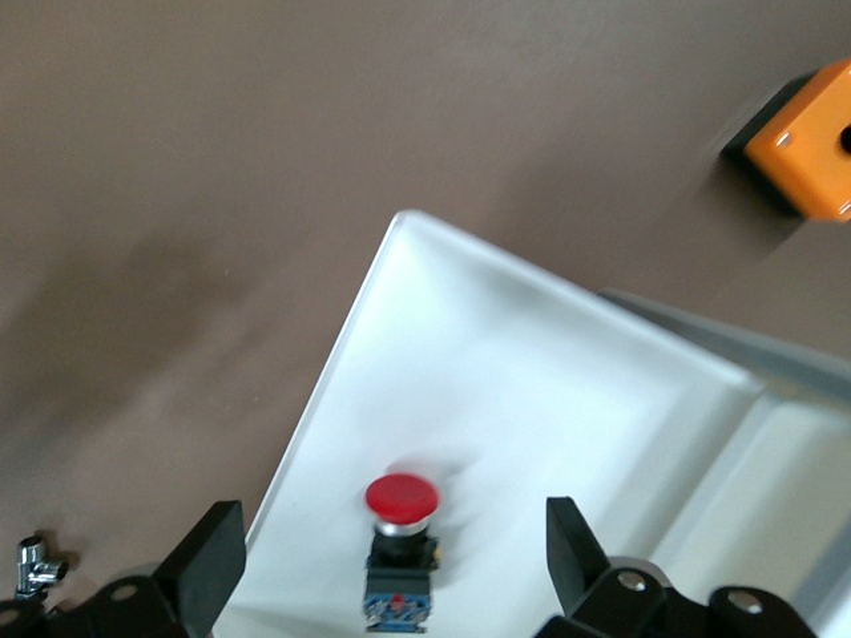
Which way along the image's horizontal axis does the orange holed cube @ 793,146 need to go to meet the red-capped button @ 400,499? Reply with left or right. left
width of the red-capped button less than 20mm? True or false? False
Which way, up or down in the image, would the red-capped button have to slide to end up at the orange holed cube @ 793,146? up
